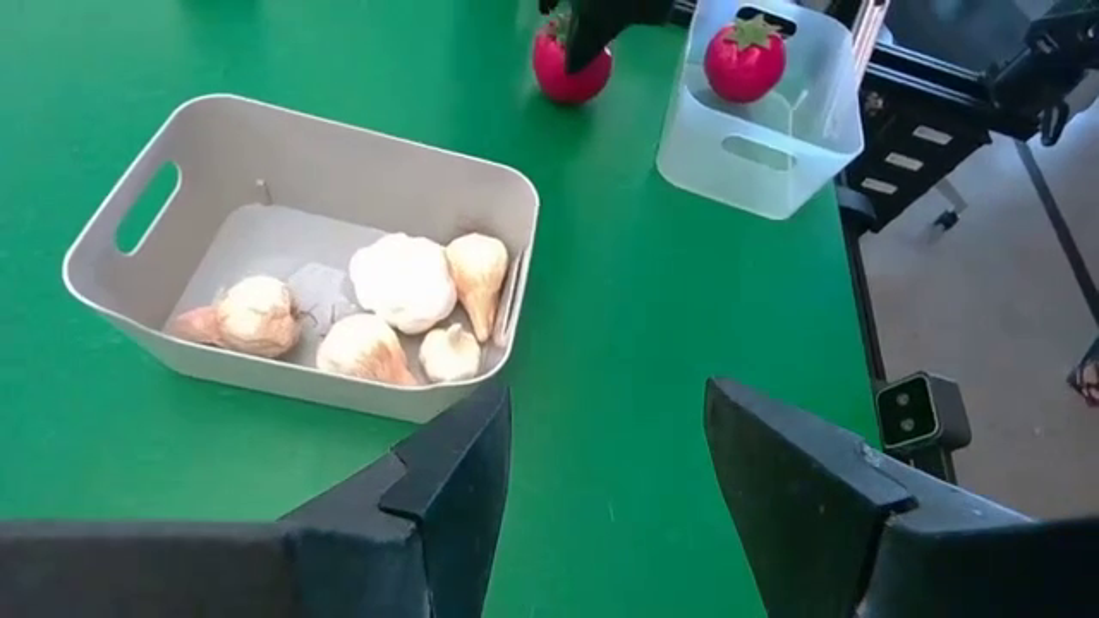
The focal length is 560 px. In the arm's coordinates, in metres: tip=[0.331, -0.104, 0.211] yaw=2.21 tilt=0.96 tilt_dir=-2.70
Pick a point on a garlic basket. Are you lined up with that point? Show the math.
Garlic basket: at (517, 191)
Spot straight below the gripper: (461, 576)
Gap right in the picture ≈ 0.004 m
Gap up in the picture ≈ 0.195 m
Picture right, in the arm's axes = (cos(yaw), sin(yaw)) = (cos(2.21), sin(2.21)) = (-0.597, 0.803)
Picture up, in the arm's axes = (-sin(yaw), cos(yaw)) = (-0.803, -0.597)
Move = gap right * picture right + gap up * picture up = 0.004 * (-0.597, 0.803) + 0.195 * (-0.803, -0.597) = (-0.159, -0.113) m
Goal = tip + move = (0.331, -0.104) + (-0.159, -0.113) = (0.172, -0.217) m
Distance to move = sqrt((-0.159)^2 + (-0.113)^2) = 0.195 m
Lined up (within 0.02 m)? 0.195 >= 0.02, so no
